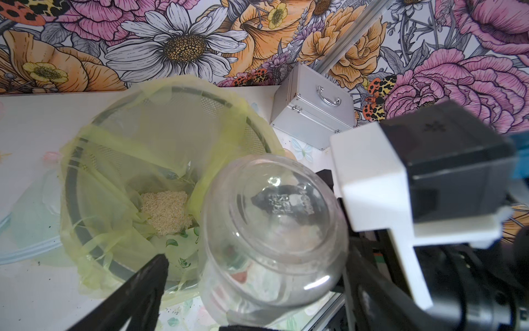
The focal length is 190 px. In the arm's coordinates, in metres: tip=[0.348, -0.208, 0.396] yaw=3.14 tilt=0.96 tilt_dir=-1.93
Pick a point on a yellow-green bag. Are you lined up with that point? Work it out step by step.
Yellow-green bag: at (120, 138)
Spot straight below the gripper: (259, 265)
Offset right in the picture ≈ -0.108 m
Offset up in the picture ≈ 0.115 m
Picture right, in the arm's axes = (cos(yaw), sin(yaw)) = (cos(3.14), sin(3.14)) = (-1.000, 0.002)
Picture up, in the arm's axes = (-sin(yaw), cos(yaw)) = (-0.002, -1.000)
Move = offset right × picture right + offset up × picture up = -0.108 × (-1.000, 0.002) + 0.115 × (-0.002, -1.000) = (0.108, -0.115) m
Goal = tip + move = (0.348, -0.208) + (0.108, -0.115) = (0.456, -0.323) m
Distance to move = √(0.108² + (-0.115)²) = 0.158 m
Lined up (within 0.02 m)? 0.158 ≥ 0.02, so no
